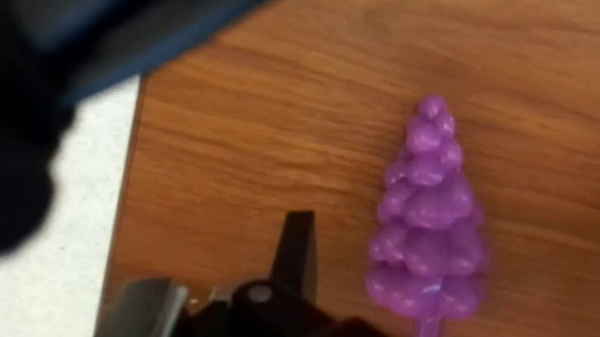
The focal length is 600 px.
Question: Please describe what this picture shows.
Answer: The picture shows a glossy purple plastic piece shaped like a tiered tree lying on a brown wood-grain surface, with dark gripper parts at the left and bottom edges and a pale speckled surface at the far left.

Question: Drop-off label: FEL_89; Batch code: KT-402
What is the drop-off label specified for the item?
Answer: The specified drop-off label is FEL_89.

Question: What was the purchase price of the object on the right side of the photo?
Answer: The price of that object cannot be determined from the photo.

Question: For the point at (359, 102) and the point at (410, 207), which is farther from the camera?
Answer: the point at (359, 102)

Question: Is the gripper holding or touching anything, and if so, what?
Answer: The gripper does not appear to be holding or touching any object.

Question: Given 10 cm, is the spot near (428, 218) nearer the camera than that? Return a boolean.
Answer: false

